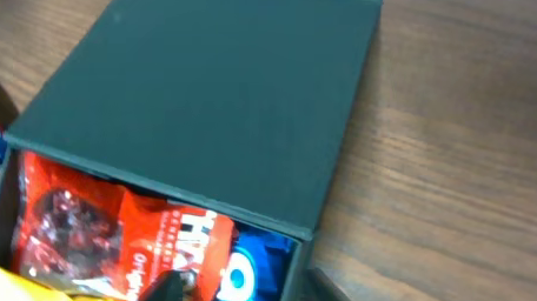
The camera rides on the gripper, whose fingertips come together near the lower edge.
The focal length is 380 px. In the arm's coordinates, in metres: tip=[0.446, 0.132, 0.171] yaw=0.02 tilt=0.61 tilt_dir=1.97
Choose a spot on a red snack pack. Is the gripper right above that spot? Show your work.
Red snack pack: pixel (104, 236)
Spot straight below the gripper: (287, 255)
Gap right in the image: about -0.124 m
Gap up in the image: about 0.004 m
Image right, in the arm's axes = (cos(yaw), sin(yaw)) = (cos(0.02), sin(0.02)) = (1.000, 0.020)
Image up, in the arm's axes = (-sin(yaw), cos(yaw)) = (-0.020, 1.000)
Move = gap right * image right + gap up * image up = -0.124 * (1.000, 0.020) + 0.004 * (-0.020, 1.000) = (-0.124, 0.002) m
Goal = tip + move = (0.446, 0.132) + (-0.124, 0.002) = (0.322, 0.134) m
Length of the move = sqrt((-0.124)^2 + 0.002^2) = 0.124 m
Lined up (within 0.02 m)? 0.124 >= 0.02, so no
